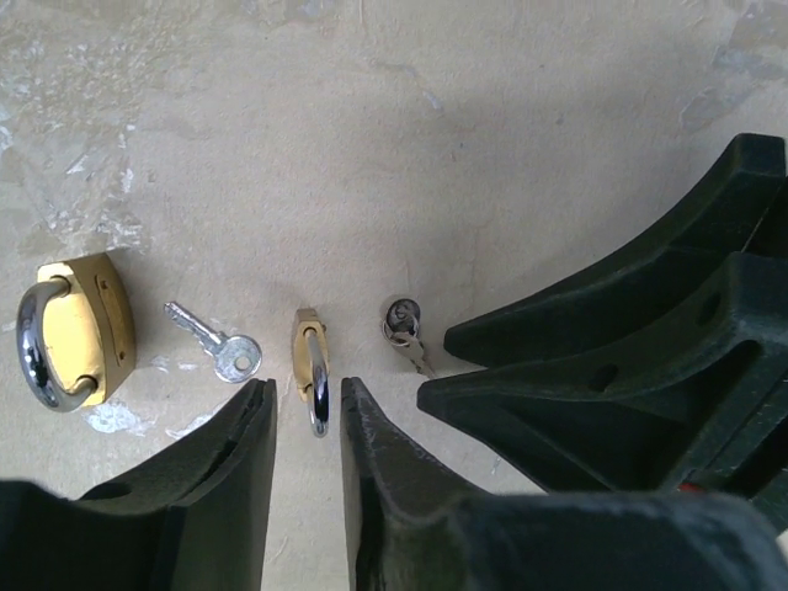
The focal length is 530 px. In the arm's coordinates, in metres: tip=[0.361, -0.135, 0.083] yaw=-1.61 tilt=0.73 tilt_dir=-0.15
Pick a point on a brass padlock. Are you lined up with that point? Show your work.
Brass padlock: at (75, 329)
Going straight down, the gripper lands at: (300, 356)
Error right in the picture ~ -0.073 m
Error up in the picture ~ 0.013 m
Picture right, in the arm's axes = (cos(yaw), sin(yaw)) = (cos(-1.61), sin(-1.61)) = (-0.039, -0.999)
Picture up, in the arm's axes = (-sin(yaw), cos(yaw)) = (0.999, -0.039)
Move = error right * picture right + error up * picture up = -0.073 * (-0.039, -0.999) + 0.013 * (0.999, -0.039) = (0.016, 0.072) m
New position = tip + move = (0.361, -0.135) + (0.016, 0.072) = (0.377, -0.063) m
Distance to move = sqrt(0.016**2 + 0.072**2) = 0.074 m
Lined up (within 0.02 m)? 0.074 >= 0.02, so no
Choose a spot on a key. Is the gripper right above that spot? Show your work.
Key: at (234, 351)
Going straight down, the gripper lands at: (300, 356)
Error right in the picture ~ -0.026 m
Error up in the picture ~ -0.002 m
Picture right, in the arm's axes = (cos(yaw), sin(yaw)) = (cos(-1.61), sin(-1.61)) = (-0.039, -0.999)
Picture up, in the arm's axes = (-sin(yaw), cos(yaw)) = (0.999, -0.039)
Move = error right * picture right + error up * picture up = -0.026 * (-0.039, -0.999) + (-0.002) * (0.999, -0.039) = (-0.001, 0.026) m
New position = tip + move = (0.361, -0.135) + (-0.001, 0.026) = (0.360, -0.109) m
Distance to move = sqrt((-0.001)**2 + 0.026**2) = 0.026 m
Lined up (within 0.02 m)? 0.026 >= 0.02, so no
